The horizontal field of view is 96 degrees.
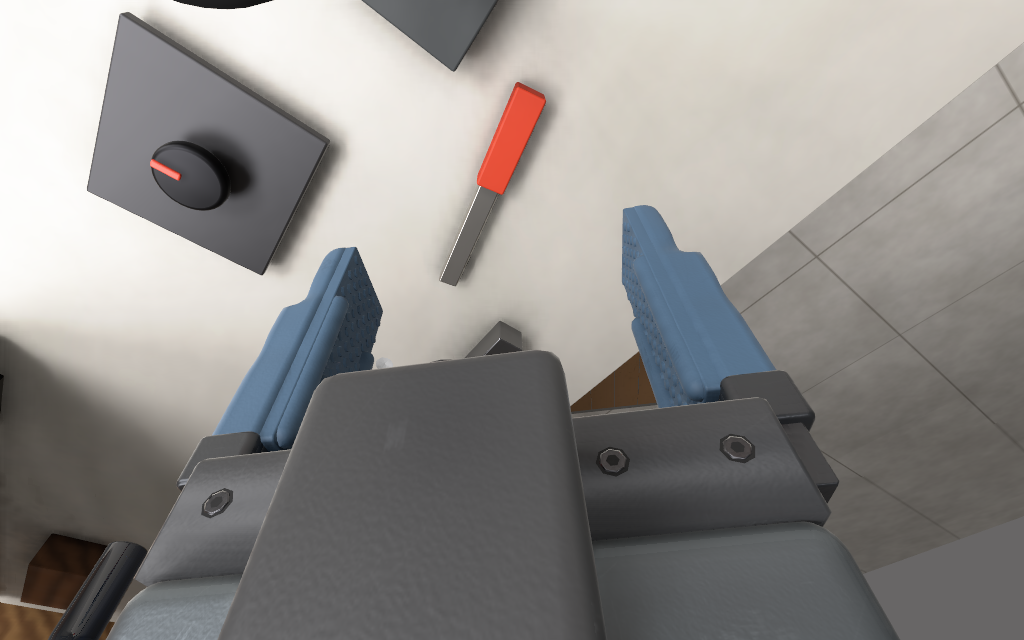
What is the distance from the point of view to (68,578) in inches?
29.51

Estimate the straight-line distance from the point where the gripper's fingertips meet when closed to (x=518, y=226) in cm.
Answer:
27.1

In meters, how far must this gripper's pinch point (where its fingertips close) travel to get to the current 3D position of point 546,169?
0.255

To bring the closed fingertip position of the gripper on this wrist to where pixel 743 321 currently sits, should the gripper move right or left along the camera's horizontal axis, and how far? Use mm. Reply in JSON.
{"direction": "right", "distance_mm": 56}

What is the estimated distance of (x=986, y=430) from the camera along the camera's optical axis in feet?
7.255

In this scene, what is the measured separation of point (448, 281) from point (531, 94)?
0.180m

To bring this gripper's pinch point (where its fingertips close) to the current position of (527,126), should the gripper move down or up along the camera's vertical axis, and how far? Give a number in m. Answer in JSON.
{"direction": "up", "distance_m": 0.125}

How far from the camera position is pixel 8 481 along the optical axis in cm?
66.0

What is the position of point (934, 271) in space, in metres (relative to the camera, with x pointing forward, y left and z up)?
(1.618, -1.473, 0.169)

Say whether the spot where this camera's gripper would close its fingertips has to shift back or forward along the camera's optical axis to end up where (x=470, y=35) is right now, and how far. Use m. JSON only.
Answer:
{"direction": "forward", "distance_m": 0.142}

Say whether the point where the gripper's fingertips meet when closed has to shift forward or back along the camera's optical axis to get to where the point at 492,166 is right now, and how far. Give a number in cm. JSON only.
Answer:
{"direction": "forward", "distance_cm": 20.9}

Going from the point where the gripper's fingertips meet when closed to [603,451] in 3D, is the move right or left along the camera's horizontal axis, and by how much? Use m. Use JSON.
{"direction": "right", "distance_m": 0.020}

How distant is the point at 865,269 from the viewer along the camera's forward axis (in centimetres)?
160.7

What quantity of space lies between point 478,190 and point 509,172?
31 mm

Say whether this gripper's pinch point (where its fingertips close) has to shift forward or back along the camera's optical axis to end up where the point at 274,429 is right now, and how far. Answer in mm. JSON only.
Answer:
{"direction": "back", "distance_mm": 62}

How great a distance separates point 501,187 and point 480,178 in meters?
0.018

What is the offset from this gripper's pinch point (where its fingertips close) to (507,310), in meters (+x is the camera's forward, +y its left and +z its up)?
(0.324, -0.001, -0.009)

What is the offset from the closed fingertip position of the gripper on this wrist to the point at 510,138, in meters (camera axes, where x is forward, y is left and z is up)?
(0.195, -0.005, 0.118)

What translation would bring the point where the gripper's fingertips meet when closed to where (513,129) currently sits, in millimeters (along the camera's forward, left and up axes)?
(191, -7, 124)

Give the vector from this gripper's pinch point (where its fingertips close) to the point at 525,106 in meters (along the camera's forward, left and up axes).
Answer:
(0.181, -0.016, 0.136)
